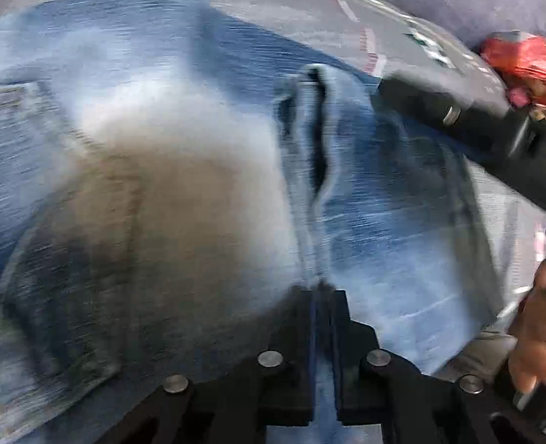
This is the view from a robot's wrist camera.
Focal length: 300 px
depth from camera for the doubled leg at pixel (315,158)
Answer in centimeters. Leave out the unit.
14.1
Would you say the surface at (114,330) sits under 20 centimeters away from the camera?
yes
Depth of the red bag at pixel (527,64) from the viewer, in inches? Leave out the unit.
16.6
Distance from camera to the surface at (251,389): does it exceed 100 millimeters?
no
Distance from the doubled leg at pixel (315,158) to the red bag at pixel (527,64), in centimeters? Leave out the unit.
67.2
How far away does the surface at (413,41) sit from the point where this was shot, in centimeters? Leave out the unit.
28.5
